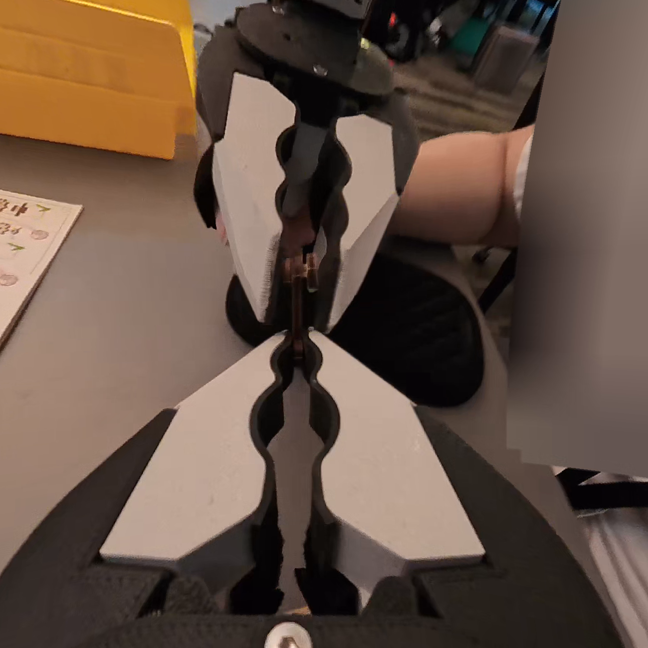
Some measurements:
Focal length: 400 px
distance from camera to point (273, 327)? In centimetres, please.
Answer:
Point (273, 327) sits about 24.5 centimetres away.
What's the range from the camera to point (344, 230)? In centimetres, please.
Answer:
Close to 13.8 centimetres.
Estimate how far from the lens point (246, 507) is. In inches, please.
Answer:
I'd estimate 2.7 inches.
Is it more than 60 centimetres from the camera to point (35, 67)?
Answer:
No
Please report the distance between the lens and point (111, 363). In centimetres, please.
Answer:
I'd say 21.7 centimetres.
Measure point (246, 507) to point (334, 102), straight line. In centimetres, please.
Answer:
roughly 17.3 centimetres
